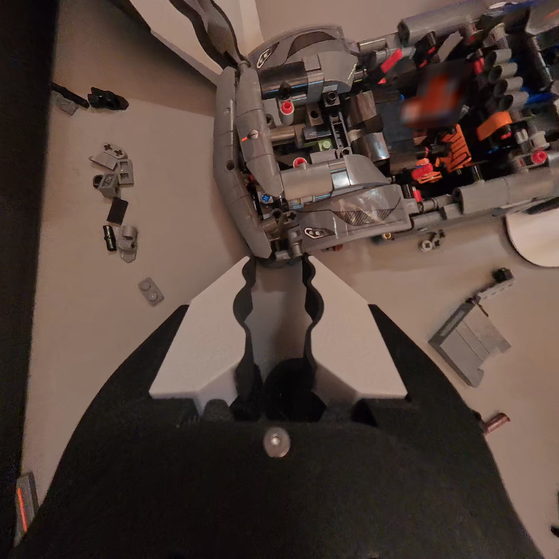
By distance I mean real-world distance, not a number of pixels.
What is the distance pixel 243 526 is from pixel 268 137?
13.6 cm

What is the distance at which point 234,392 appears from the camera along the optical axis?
0.236 ft

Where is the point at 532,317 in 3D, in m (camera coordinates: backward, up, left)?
(-0.174, -0.028, -0.187)

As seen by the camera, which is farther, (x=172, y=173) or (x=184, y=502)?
(x=172, y=173)

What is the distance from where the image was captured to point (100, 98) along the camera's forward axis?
15.5 centimetres

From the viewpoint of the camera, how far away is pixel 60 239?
149mm

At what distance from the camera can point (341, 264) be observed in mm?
165

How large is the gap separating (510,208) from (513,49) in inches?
3.26

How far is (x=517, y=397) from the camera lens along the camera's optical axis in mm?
165

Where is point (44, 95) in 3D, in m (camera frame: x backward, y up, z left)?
(-0.154, 0.121, 0.154)

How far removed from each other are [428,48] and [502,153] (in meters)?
0.07

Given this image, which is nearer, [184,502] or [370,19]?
[184,502]

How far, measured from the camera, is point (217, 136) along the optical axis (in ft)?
0.46

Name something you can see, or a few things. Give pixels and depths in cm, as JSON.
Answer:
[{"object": "black wheel", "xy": [290, 390], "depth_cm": 14.9}, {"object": "lego car", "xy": [317, 157], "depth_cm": 12.3}, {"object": "table", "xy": [169, 187], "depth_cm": 16.0}]

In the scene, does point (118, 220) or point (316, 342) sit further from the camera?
point (118, 220)

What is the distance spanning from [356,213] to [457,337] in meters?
0.12

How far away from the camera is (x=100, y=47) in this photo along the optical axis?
6.52 inches

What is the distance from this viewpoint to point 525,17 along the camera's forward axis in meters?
0.12
